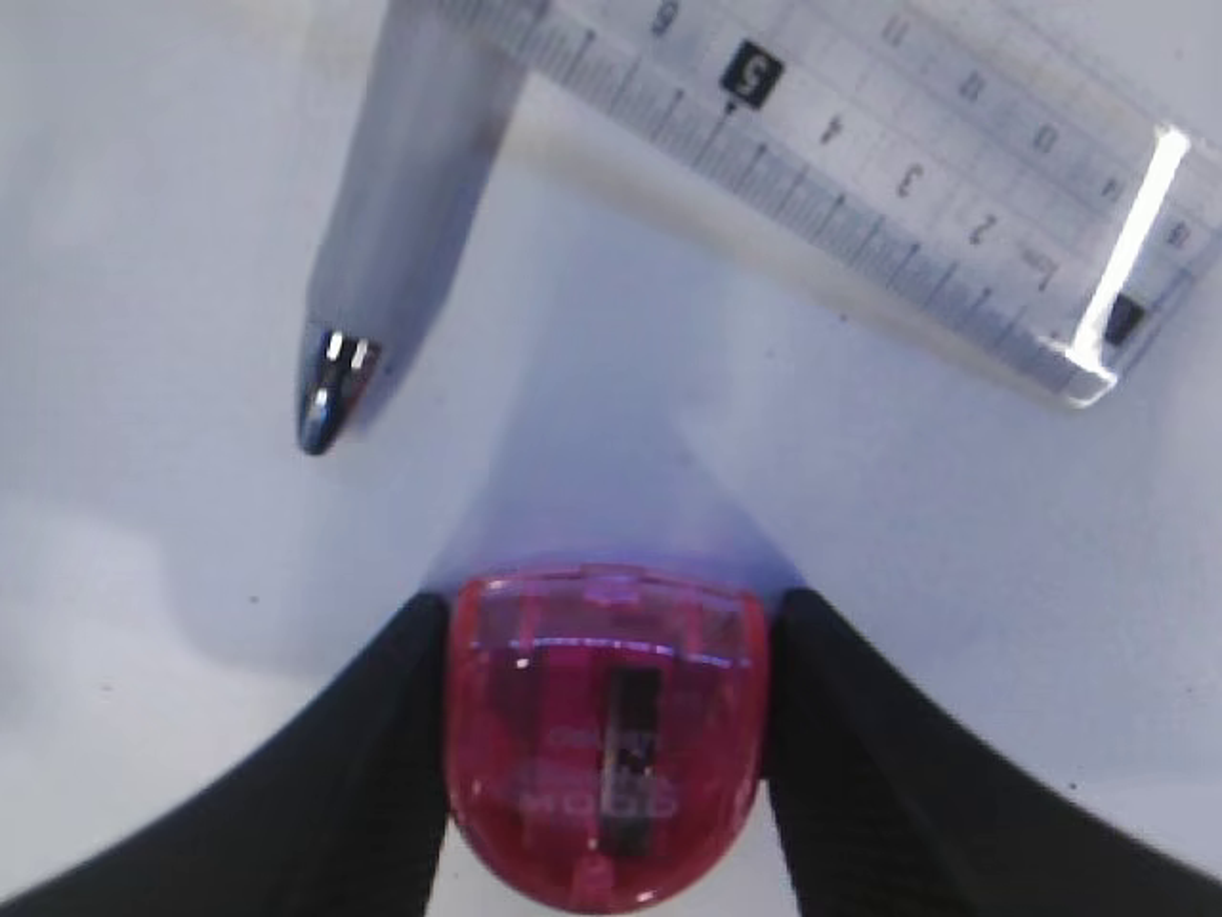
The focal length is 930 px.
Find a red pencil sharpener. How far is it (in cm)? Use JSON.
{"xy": [602, 736], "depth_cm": 10.2}
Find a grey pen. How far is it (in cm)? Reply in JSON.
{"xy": [413, 172], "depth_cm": 9.5}
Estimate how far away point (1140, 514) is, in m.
0.114
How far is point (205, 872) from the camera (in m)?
0.064
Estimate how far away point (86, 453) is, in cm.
11.3
